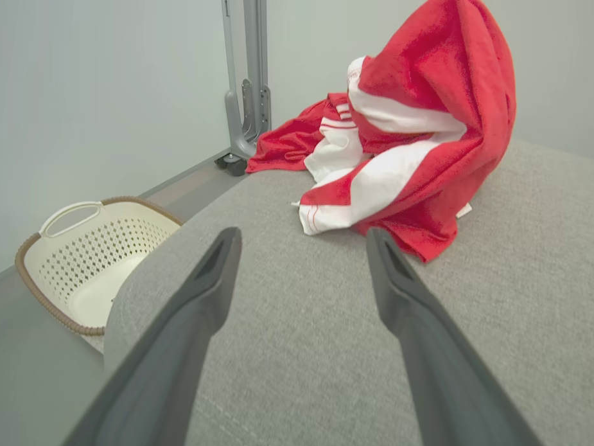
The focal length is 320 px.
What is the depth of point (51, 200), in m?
0.569
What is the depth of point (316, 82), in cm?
80.8
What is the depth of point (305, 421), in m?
0.166
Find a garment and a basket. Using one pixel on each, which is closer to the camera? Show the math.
Garment: at (399, 132), depth ≈ 24.2 cm
Basket: at (77, 262), depth ≈ 58.1 cm
Depths: 24.2 < 58.1
Answer: garment
